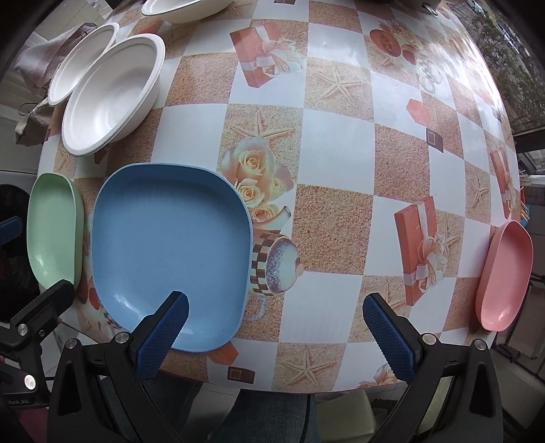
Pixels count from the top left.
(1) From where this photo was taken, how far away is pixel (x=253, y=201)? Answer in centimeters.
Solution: 21.3 centimeters
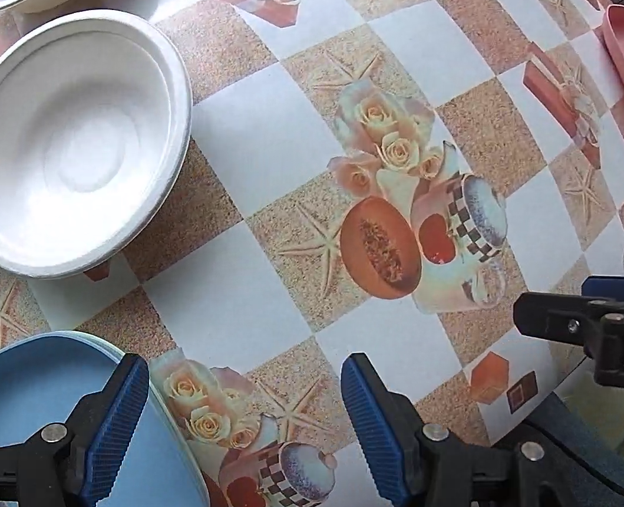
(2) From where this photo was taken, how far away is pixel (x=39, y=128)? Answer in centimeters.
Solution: 14.8 centimeters
